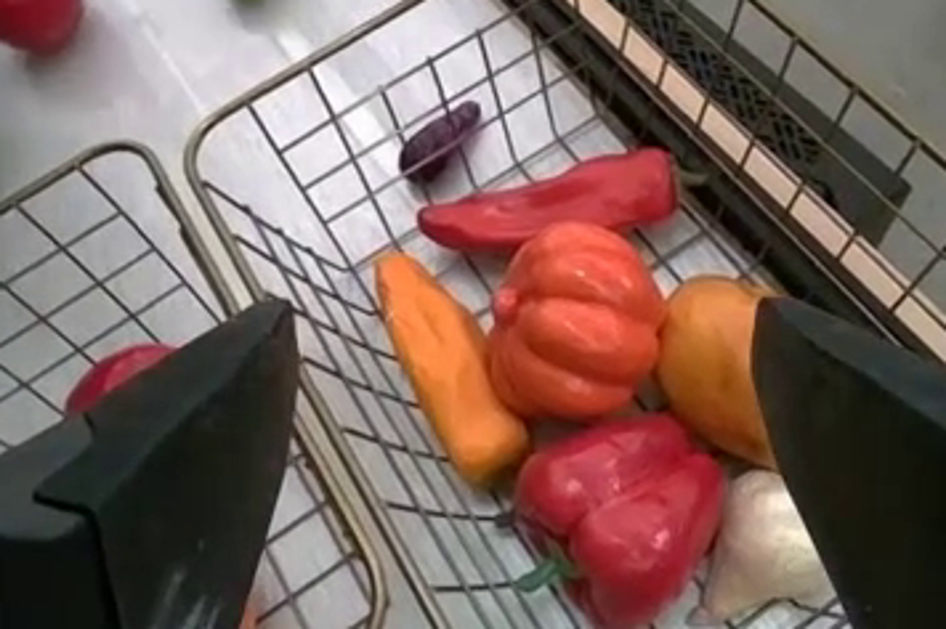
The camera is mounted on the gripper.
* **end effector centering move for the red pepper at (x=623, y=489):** Right by 5 cm / down by 16 cm
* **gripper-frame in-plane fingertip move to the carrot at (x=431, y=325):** Left by 2 cm / down by 14 cm
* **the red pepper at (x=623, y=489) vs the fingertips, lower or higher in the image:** Lower
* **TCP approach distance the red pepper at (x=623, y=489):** 16 cm
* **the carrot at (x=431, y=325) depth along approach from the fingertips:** 25 cm
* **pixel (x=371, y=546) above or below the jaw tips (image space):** Below
